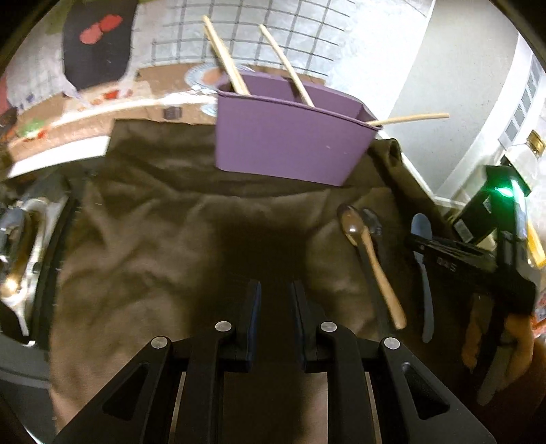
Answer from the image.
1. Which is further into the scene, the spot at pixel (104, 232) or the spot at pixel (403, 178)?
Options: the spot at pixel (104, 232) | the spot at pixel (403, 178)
the spot at pixel (403, 178)
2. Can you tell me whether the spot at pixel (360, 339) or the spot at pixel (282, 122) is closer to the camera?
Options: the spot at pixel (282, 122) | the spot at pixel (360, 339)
the spot at pixel (360, 339)
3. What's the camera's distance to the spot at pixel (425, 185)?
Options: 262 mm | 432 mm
262 mm
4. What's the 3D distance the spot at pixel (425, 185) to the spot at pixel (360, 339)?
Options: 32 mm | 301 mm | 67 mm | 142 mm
301 mm
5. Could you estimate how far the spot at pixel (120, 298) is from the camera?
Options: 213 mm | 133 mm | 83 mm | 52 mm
133 mm
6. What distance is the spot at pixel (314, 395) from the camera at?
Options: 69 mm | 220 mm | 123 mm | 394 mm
123 mm
